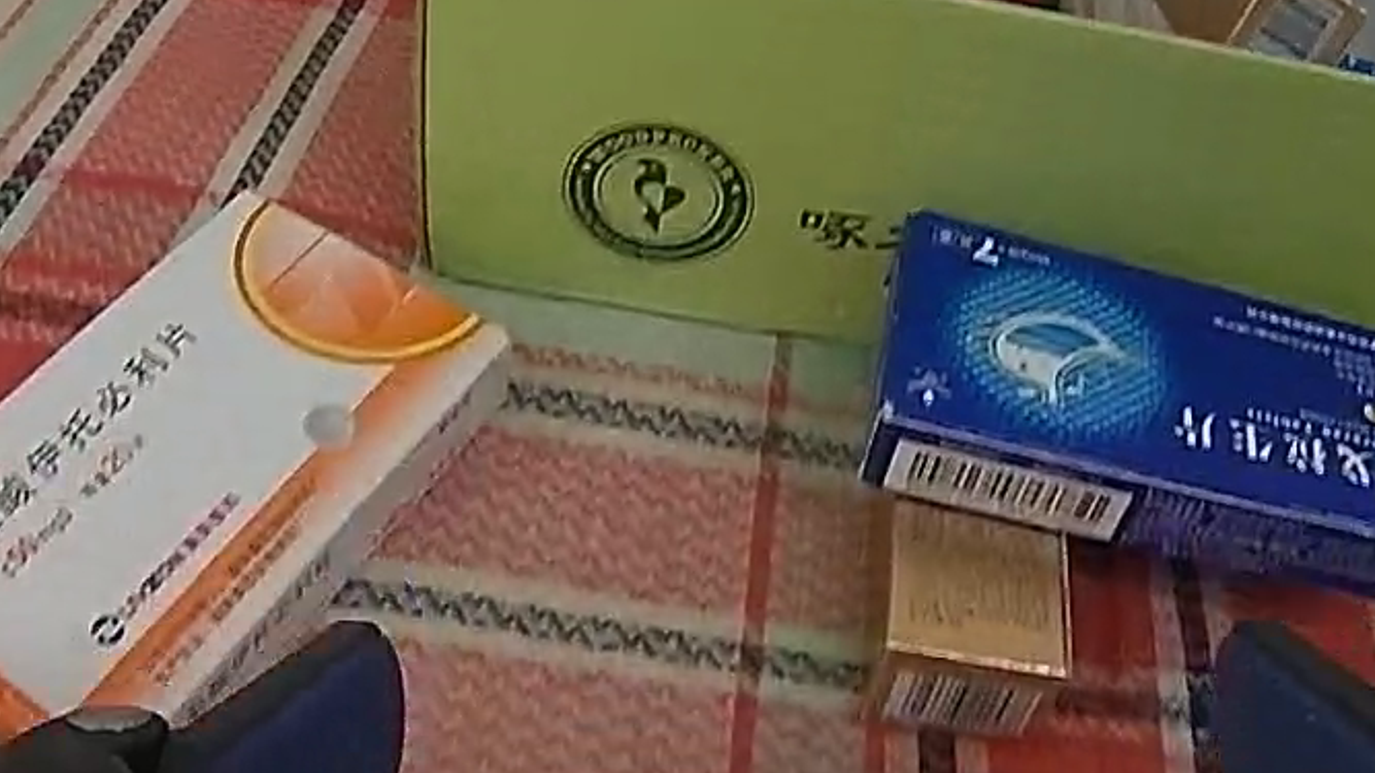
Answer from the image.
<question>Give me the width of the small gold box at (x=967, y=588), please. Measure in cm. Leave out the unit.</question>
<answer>3.0</answer>
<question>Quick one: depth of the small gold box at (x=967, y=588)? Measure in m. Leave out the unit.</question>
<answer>0.246</answer>
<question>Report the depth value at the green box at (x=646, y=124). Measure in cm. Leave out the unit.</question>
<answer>27.9</answer>
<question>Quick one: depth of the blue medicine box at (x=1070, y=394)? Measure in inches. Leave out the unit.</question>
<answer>10.2</answer>
